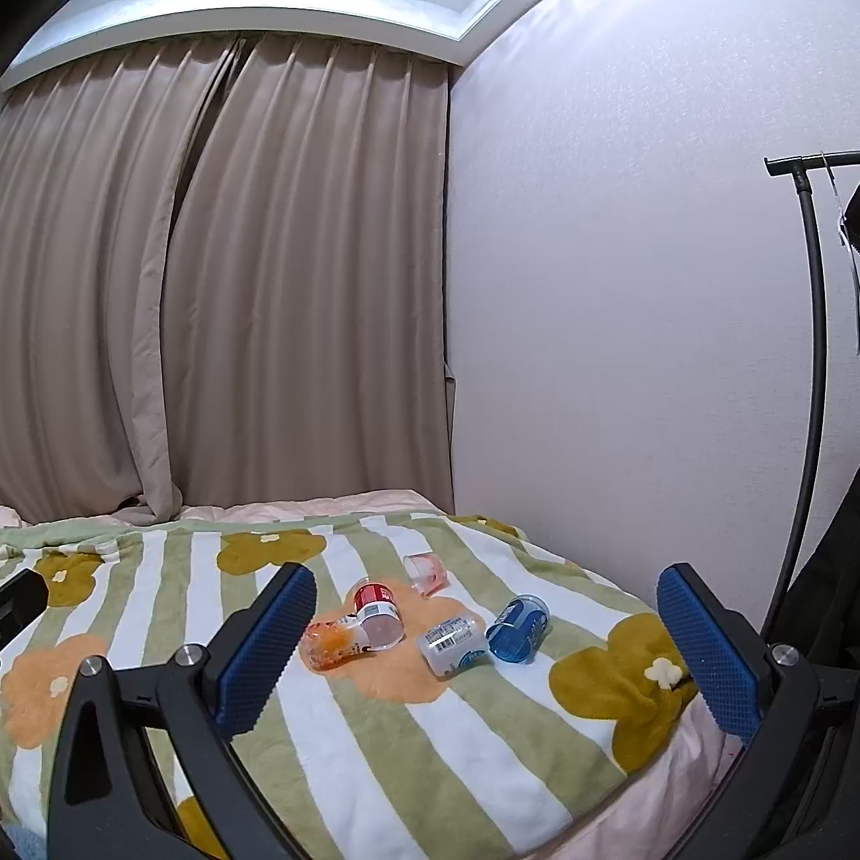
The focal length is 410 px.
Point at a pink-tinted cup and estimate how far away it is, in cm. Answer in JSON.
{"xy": [426, 573], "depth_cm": 62.8}
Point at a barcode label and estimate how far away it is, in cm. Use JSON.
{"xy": [452, 638], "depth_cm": 44.4}
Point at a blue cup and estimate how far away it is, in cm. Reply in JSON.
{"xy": [518, 628], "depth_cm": 47.3}
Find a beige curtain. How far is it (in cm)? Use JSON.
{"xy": [206, 277], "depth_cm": 95.3}
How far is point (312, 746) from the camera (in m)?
0.306
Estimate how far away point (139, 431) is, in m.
0.749
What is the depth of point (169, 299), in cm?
86.0
